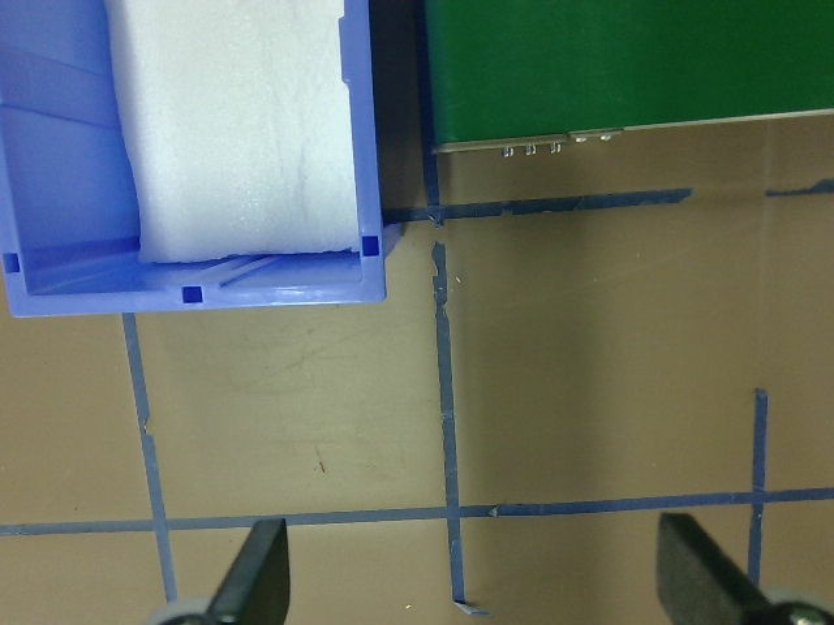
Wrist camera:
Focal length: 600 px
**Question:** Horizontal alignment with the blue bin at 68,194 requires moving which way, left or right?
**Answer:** left

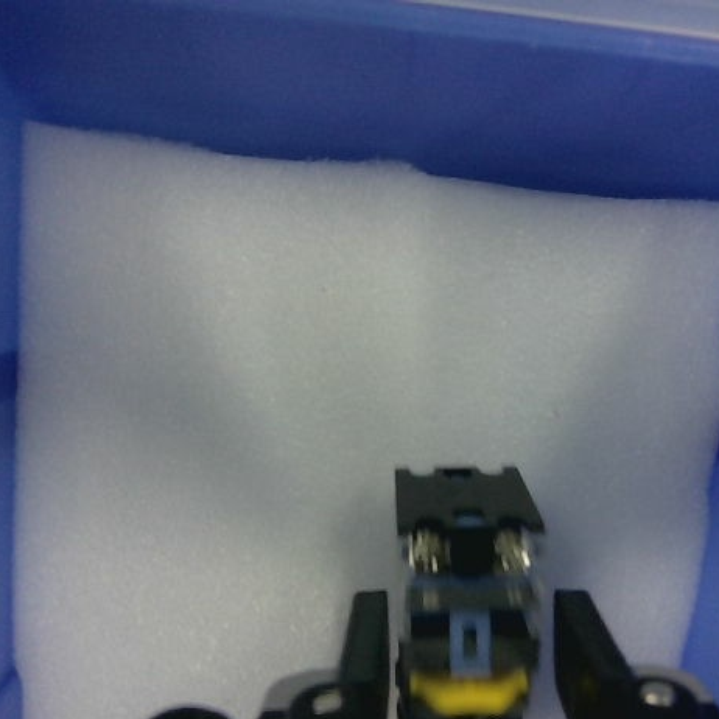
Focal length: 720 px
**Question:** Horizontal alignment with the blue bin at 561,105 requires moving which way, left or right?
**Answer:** right

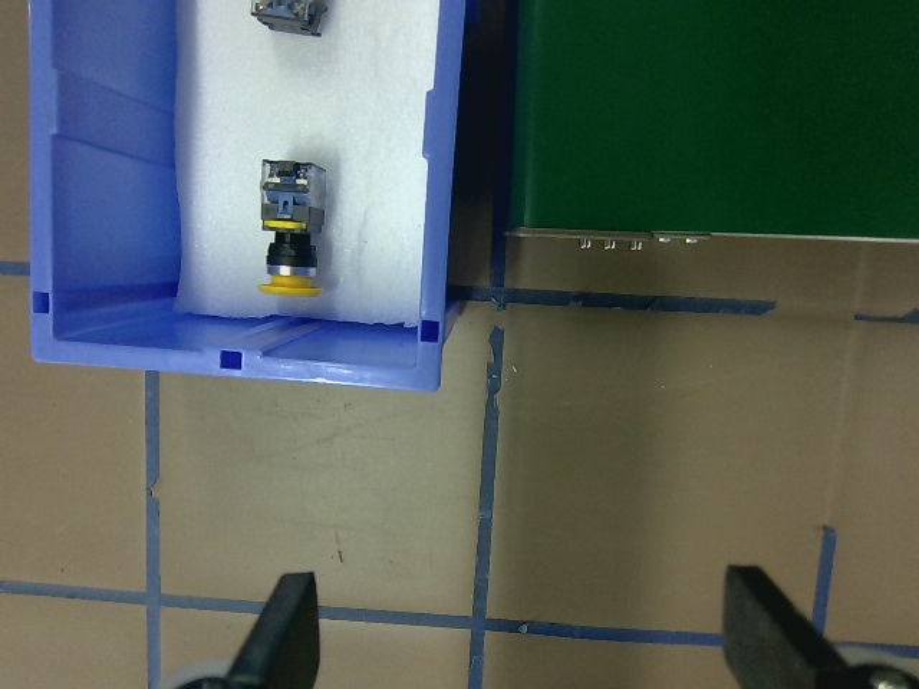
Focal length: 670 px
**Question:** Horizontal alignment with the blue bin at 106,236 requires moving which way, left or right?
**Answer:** left

